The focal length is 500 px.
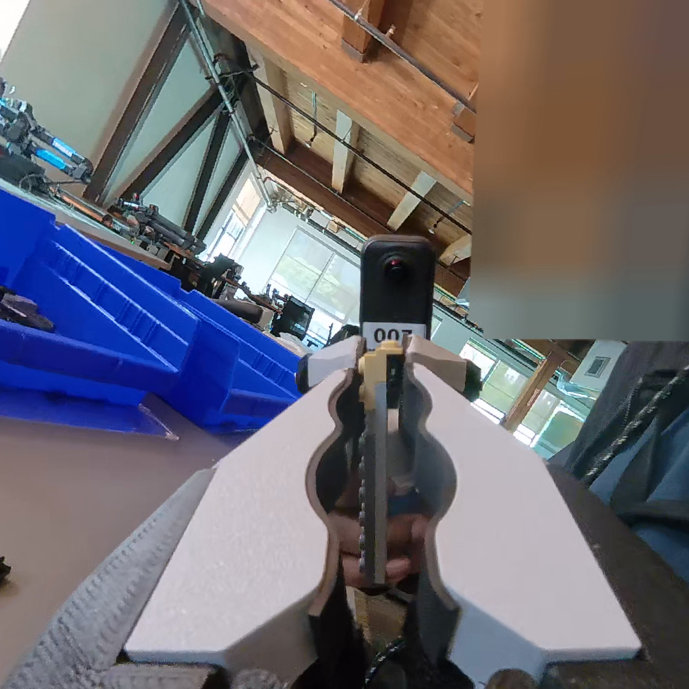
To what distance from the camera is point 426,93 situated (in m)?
5.029

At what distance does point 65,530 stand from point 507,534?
0.887ft

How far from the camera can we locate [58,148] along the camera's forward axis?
8.312 feet

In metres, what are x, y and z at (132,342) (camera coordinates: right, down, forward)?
(-0.206, 0.008, 0.516)

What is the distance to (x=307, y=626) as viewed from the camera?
0.064 metres

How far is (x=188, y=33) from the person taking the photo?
566.8 centimetres

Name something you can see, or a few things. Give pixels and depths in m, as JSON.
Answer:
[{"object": "long grey lego plate", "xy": [376, 502], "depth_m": 0.131}]

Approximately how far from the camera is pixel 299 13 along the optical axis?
503.2 cm

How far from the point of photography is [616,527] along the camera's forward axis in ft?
0.241

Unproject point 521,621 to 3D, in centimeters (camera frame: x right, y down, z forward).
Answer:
(2.4, 3.8, 6.0)

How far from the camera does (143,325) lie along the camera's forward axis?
0.519 m

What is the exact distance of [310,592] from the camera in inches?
2.62

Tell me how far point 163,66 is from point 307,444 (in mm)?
6190
